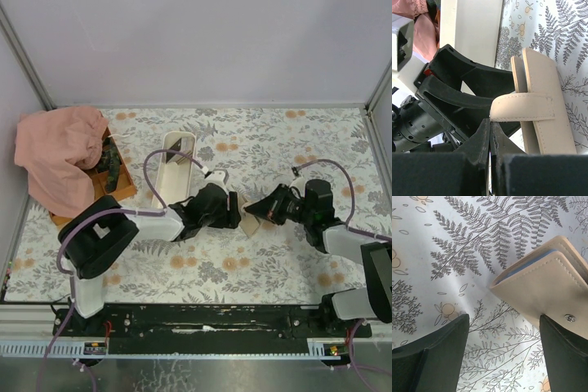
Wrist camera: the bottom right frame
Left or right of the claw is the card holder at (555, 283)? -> Right, no doubt.
